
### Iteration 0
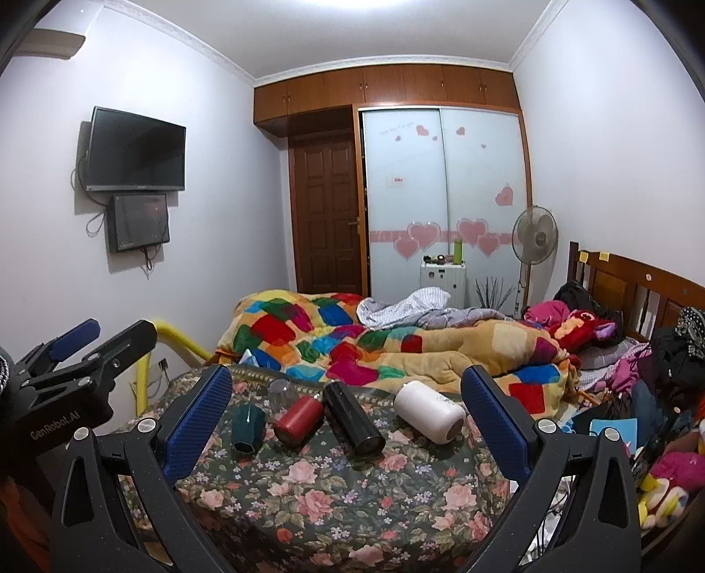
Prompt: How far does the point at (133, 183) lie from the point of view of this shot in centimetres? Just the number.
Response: 101.0


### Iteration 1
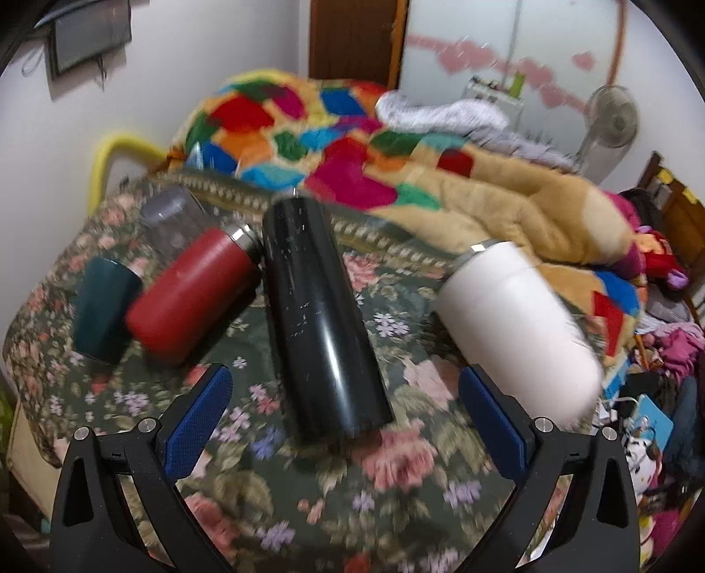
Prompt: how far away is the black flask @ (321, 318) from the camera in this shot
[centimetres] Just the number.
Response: 15.8

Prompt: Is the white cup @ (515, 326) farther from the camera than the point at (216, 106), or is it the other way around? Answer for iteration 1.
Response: point at (216, 106)


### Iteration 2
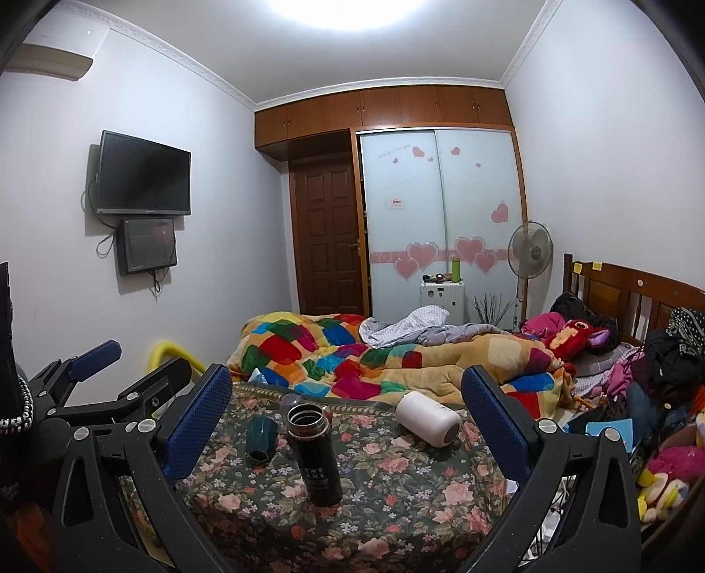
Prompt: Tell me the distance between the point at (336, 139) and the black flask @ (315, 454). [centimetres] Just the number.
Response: 275.1

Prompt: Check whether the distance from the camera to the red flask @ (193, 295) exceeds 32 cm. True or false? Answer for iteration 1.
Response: False

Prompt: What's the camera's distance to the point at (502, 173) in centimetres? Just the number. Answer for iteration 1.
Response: 46.9

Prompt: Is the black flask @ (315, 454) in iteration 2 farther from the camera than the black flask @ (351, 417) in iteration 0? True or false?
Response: False

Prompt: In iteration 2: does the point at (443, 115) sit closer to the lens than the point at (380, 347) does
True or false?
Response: False

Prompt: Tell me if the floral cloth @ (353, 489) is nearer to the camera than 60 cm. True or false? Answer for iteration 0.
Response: True

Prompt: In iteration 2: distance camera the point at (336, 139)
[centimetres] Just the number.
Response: 245.1

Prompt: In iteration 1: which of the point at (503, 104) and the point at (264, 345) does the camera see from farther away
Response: point at (503, 104)

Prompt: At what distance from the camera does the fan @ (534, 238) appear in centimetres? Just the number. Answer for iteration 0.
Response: 153.1

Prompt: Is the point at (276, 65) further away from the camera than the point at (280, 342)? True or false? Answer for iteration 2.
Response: True

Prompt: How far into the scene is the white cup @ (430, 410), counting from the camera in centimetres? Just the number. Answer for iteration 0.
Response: 44.4

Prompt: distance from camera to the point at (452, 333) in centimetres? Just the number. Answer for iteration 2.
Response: 103.2

